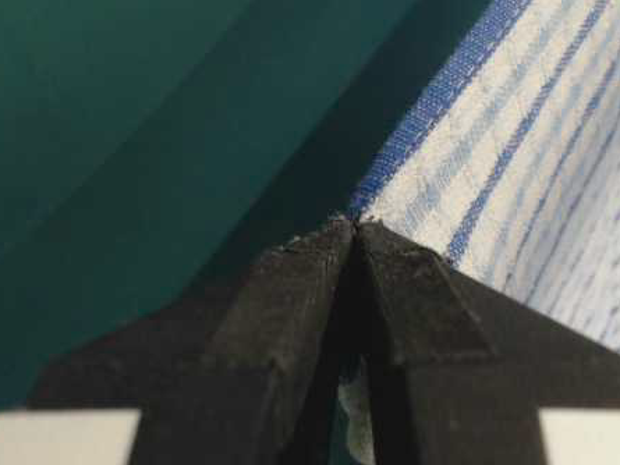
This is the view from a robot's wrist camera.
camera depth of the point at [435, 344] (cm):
10.0
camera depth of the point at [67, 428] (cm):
7.9
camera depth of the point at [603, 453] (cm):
7.5
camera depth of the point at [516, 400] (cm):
8.7
